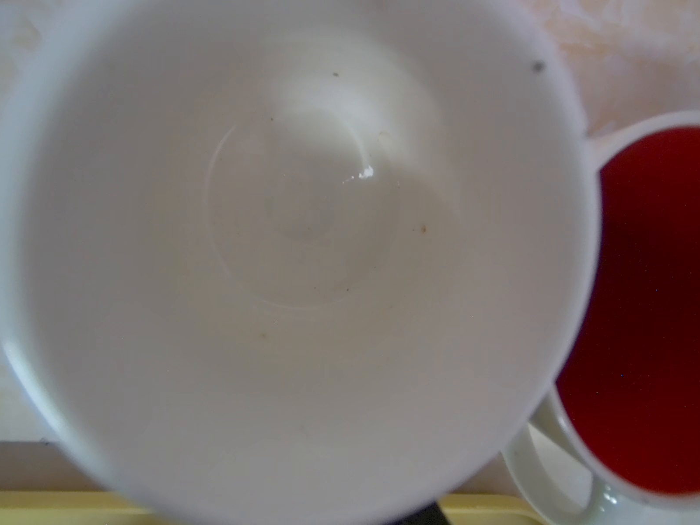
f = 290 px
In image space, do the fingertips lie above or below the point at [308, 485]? above
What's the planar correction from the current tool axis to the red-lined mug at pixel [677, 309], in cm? right by 10.8 cm; up by 2.8 cm
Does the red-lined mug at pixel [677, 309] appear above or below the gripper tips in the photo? above
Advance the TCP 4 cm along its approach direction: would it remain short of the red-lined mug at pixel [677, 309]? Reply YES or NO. NO
